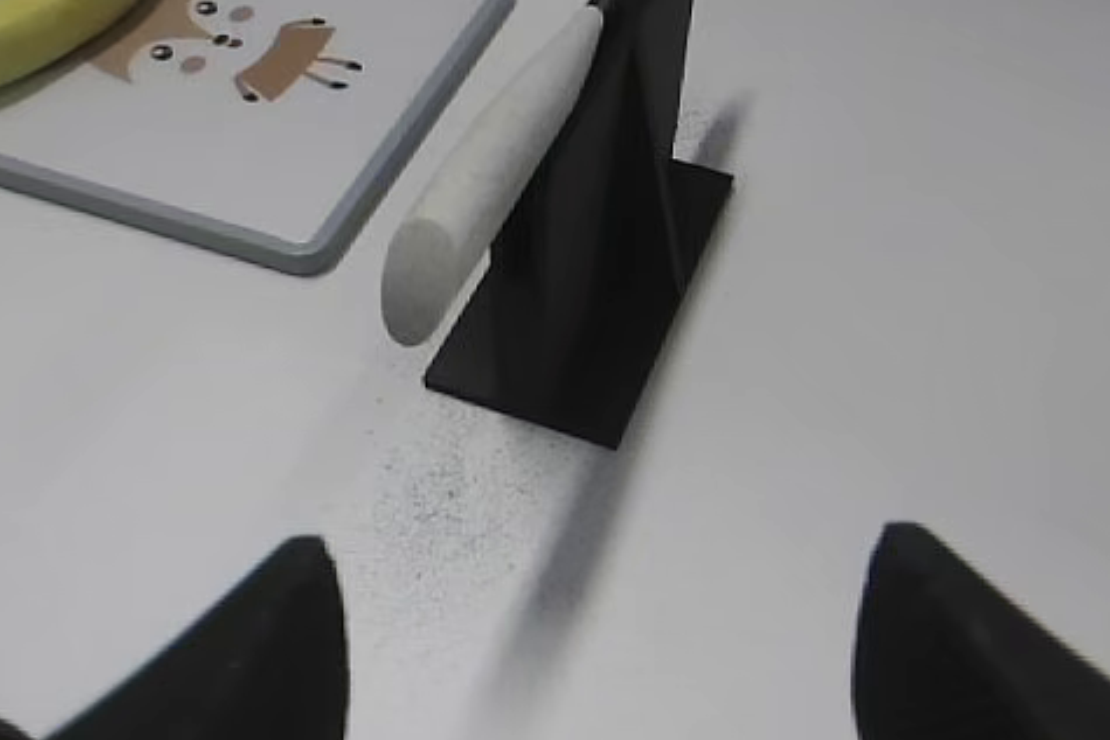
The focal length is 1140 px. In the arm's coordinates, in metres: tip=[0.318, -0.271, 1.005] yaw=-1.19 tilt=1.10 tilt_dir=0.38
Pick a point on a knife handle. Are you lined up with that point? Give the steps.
Knife handle: pixel (463, 208)
Going straight down, the gripper lands: below the image
Error right in the image ≈ -0.031 m
Error up in the image ≈ 0.148 m
Image right, in the arm's axes = (cos(yaw), sin(yaw)) = (cos(-1.19), sin(-1.19)) = (0.372, -0.928)
Image up, in the arm's axes = (-sin(yaw), cos(yaw)) = (0.928, 0.372)
Move = error right × image right + error up × image up = -0.031 × (0.372, -0.928) + 0.148 × (0.928, 0.372) = (0.126, 0.084) m
Target = tip + move = (0.318, -0.271) + (0.126, 0.084) = (0.444, -0.187) m
Length of the move = √(0.126² + 0.084²) = 0.151 m
Lined up (within 0.02 m)? 0.151 ≥ 0.02, so no
